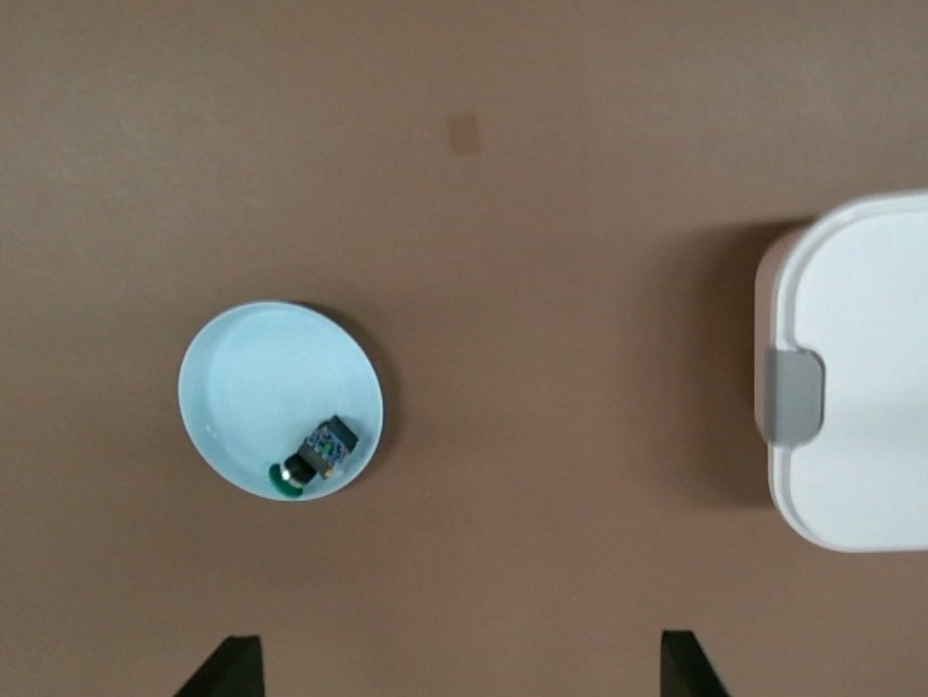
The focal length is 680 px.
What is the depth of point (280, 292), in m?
0.590
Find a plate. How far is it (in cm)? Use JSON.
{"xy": [245, 383], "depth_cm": 61.2}
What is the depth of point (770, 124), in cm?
53.1
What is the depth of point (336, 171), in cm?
55.9
